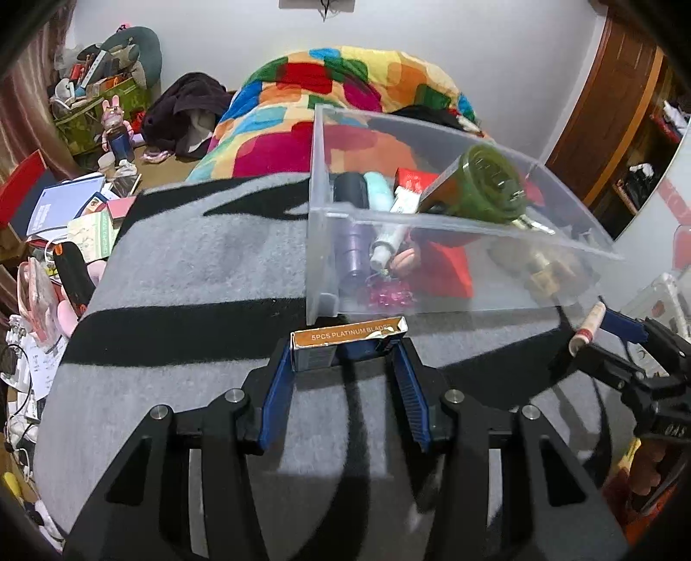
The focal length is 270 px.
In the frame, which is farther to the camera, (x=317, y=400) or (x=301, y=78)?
(x=301, y=78)

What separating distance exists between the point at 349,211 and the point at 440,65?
6.110 feet

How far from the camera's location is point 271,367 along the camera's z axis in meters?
0.092

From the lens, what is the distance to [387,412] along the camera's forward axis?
11.7 cm

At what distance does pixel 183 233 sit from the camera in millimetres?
166

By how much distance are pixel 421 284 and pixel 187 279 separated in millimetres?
138

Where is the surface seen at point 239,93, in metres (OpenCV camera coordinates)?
(-0.292, -0.509, 0.557)

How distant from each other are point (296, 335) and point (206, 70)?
1806 mm

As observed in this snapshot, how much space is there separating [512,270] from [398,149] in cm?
15.5

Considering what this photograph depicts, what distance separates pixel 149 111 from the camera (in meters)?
0.551

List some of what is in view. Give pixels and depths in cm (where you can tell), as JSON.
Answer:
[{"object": "clear plastic storage box", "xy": [454, 276]}, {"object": "small gold-topped cardboard blade box", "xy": [346, 341], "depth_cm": 10.4}]

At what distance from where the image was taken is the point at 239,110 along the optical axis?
1.817 feet

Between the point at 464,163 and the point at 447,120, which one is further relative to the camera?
the point at 447,120

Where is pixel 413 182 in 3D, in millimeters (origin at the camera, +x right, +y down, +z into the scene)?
(58, -82, 213)

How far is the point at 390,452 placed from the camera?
0.340ft

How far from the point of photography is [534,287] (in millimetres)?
148

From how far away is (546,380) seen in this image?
0.436 ft
